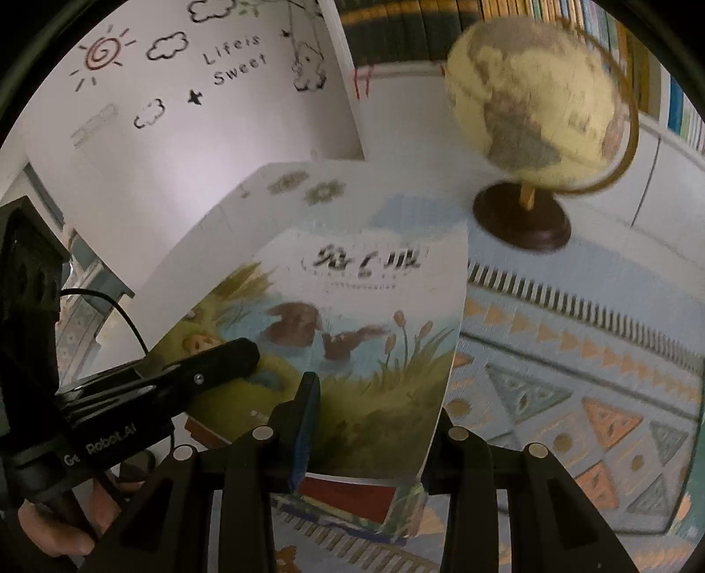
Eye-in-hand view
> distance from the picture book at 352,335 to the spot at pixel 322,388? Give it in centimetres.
As the crow flies, the picture book at 352,335 to the spot at pixel 322,388 is 3.4 centimeters.
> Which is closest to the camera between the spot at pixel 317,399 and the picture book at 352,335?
Between the spot at pixel 317,399 and the picture book at 352,335, the one that comes first in depth is the spot at pixel 317,399.
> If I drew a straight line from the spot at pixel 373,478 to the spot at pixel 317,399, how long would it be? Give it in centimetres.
The spot at pixel 373,478 and the spot at pixel 317,399 are 4.1 centimeters apart.
